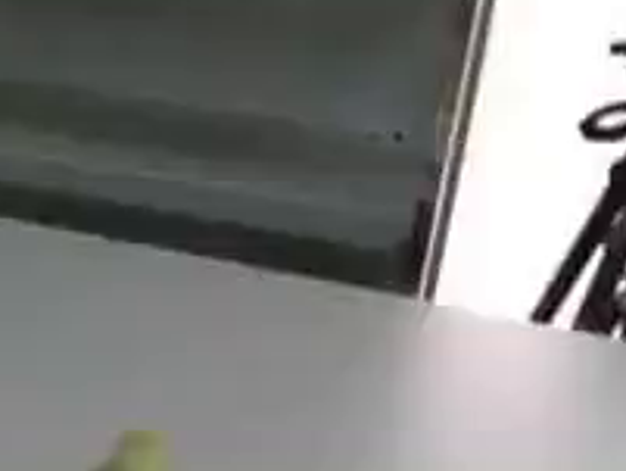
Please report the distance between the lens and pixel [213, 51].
145.9 centimeters
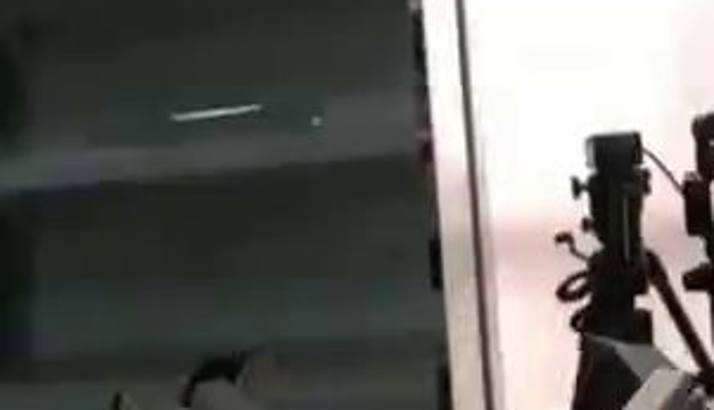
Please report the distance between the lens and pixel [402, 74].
148.3 centimeters
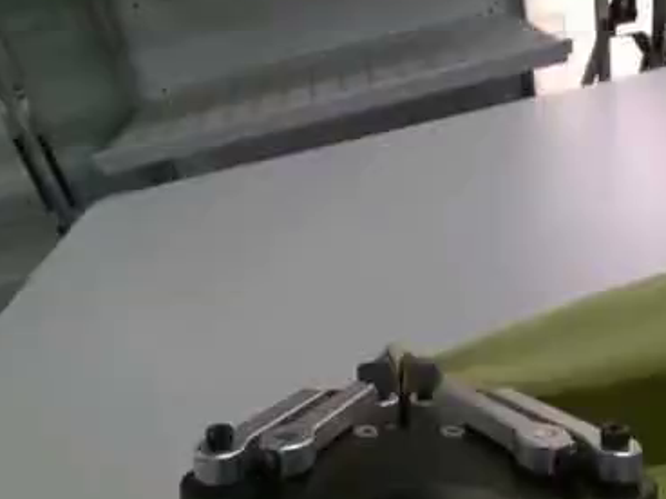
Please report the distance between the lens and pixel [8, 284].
162.0 centimeters
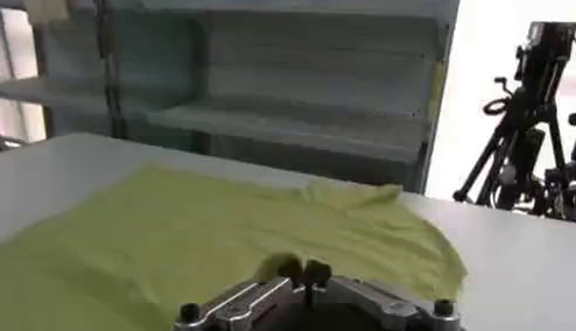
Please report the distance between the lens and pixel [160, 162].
72.3 centimeters
